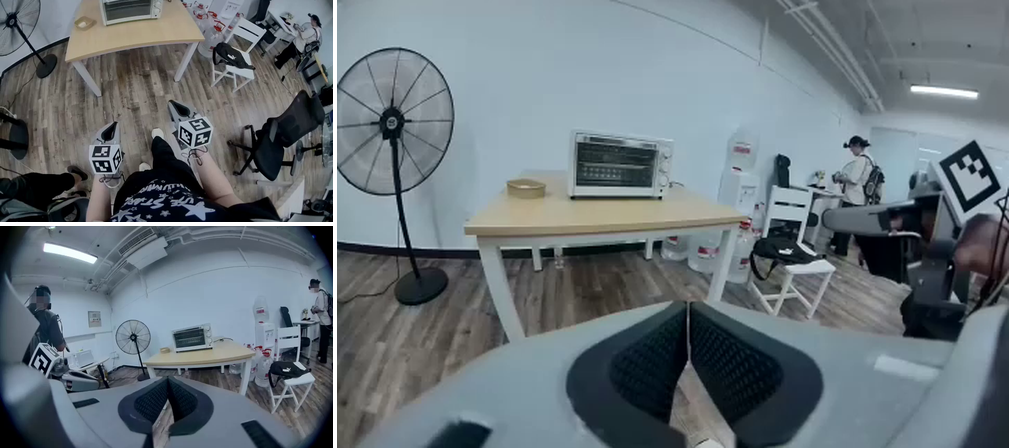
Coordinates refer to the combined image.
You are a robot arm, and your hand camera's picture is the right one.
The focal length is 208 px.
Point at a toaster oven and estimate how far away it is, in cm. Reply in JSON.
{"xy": [619, 164], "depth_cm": 82.1}
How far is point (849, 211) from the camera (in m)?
0.182
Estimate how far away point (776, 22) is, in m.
2.098
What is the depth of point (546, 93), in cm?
121.6
